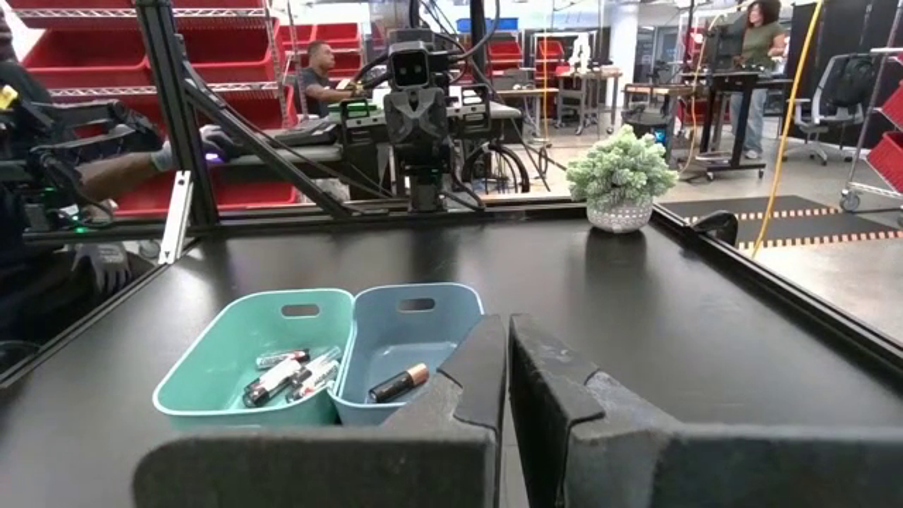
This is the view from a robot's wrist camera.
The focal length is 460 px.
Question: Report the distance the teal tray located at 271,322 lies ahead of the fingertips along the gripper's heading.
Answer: About 303 mm.

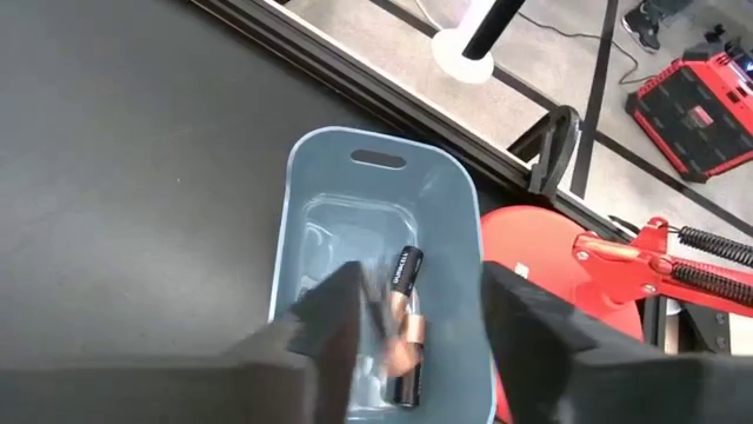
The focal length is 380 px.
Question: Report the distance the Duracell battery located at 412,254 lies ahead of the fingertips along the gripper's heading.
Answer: About 123 mm.

